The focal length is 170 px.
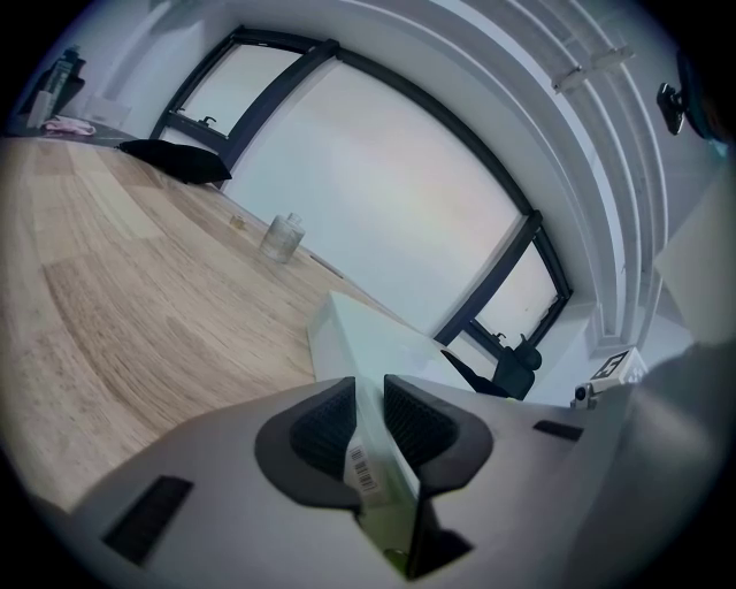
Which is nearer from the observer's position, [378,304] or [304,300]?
[304,300]

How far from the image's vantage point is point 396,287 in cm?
95.5

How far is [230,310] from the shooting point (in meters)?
0.143

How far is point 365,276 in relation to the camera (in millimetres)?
929

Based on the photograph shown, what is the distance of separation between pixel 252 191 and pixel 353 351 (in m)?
1.063

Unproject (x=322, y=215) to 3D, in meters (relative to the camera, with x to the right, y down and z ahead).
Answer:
(-0.229, -0.398, 0.824)

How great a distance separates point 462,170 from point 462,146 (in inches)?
5.92

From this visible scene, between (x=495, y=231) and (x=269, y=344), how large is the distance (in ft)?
3.989

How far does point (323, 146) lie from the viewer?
0.713 meters

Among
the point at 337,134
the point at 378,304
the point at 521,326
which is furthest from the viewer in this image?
the point at 521,326

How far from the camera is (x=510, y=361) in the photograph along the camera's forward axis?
0.865m

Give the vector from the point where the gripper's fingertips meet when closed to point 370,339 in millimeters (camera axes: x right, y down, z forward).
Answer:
(-5, -12, 42)

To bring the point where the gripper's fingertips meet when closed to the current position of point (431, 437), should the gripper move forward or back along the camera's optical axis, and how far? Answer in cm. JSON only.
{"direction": "back", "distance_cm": 5.1}

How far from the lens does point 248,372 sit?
0.109m

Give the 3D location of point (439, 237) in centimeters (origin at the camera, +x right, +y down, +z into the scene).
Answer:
(39.4, -30.8, 88.2)

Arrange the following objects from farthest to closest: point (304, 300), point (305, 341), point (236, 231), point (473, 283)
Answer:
point (473, 283), point (236, 231), point (304, 300), point (305, 341)

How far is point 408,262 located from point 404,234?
0.511ft

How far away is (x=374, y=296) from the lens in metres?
0.966

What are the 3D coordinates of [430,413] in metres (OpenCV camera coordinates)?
(0.027, 0.051, 0.063)

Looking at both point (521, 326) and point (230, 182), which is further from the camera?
point (521, 326)

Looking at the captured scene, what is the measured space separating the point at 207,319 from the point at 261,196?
3.132 ft

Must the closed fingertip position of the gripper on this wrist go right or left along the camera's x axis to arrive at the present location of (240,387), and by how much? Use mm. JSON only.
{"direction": "left", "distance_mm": 95}

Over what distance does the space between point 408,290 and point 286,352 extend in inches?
34.40

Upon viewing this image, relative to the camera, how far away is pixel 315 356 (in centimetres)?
15.8

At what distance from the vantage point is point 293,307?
22.5cm

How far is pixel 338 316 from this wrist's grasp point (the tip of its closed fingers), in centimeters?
6.3

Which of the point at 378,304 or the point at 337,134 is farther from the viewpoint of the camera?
the point at 337,134
